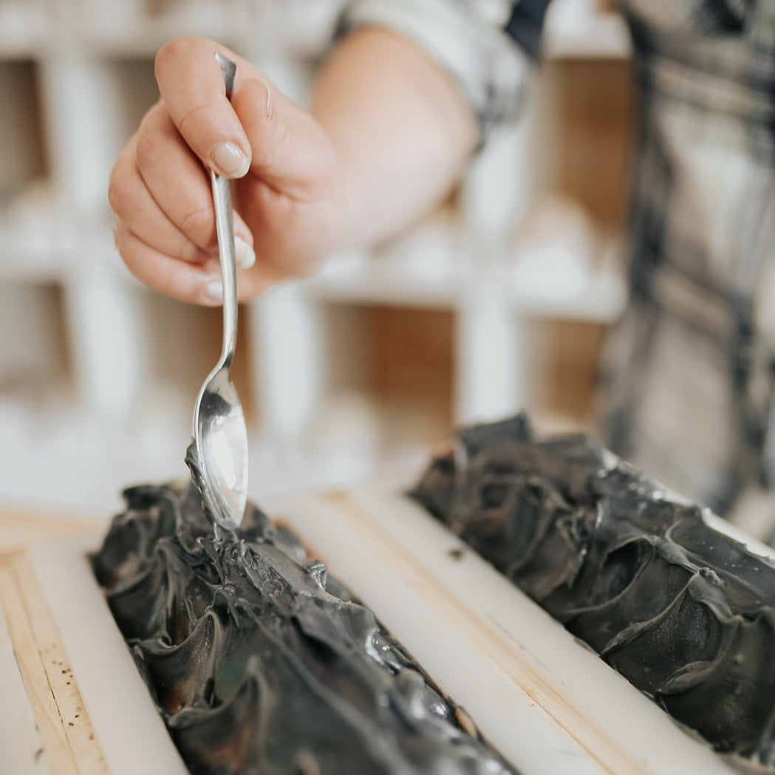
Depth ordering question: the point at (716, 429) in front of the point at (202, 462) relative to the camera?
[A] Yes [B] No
[B] No
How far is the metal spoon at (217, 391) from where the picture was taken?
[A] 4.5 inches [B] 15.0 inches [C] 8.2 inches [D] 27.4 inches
[B] 15.0 inches
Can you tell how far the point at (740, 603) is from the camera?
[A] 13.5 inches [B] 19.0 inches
[A] 13.5 inches
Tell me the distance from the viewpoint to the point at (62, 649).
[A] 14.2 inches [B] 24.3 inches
[A] 14.2 inches
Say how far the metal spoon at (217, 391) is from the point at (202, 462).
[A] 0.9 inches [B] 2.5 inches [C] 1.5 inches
[A] 0.9 inches
